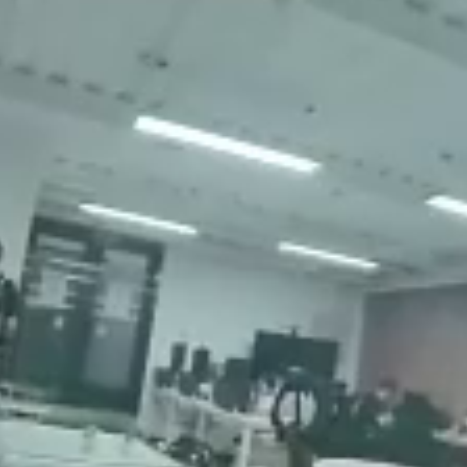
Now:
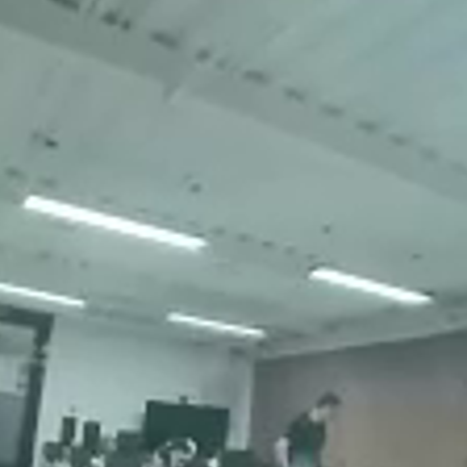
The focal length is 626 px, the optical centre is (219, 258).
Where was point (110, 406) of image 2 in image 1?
[220, 334]
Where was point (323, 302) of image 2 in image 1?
[439, 234]
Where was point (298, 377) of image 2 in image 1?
[410, 312]
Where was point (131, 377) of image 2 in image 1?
[242, 307]
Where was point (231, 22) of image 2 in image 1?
out of view
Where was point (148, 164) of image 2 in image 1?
[260, 84]
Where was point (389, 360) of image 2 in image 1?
out of view
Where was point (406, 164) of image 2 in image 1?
out of view
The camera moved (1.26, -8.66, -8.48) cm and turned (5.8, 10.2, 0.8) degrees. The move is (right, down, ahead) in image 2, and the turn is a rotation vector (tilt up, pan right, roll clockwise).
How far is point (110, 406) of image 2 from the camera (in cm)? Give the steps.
Same point in image 1: (220, 334)
Lens distortion: small
Without the rotation = (220, 334) rotated by (-5.8, -10.2, -0.8) degrees = (108, 402)
Disparity in y = 402 − 406 = -4 px, too small to triangulate
Depth by eye ≈ 463.3 cm
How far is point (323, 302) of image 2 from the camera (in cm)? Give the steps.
Same point in image 1: (439, 234)
Lens distortion: too large to triangulate
Depth by eye ≈ 486.8 cm
